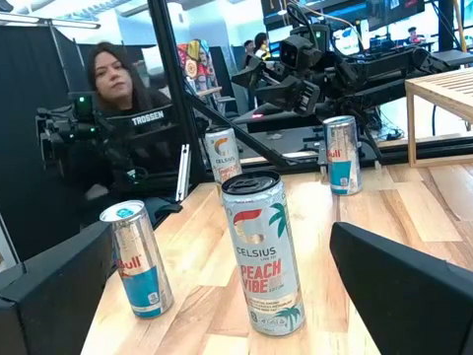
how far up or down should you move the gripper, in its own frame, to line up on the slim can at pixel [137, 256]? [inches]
6.1 inches down
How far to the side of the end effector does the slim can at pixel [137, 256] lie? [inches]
3.0 inches left
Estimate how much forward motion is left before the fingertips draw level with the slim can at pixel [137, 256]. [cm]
21.1 centimetres
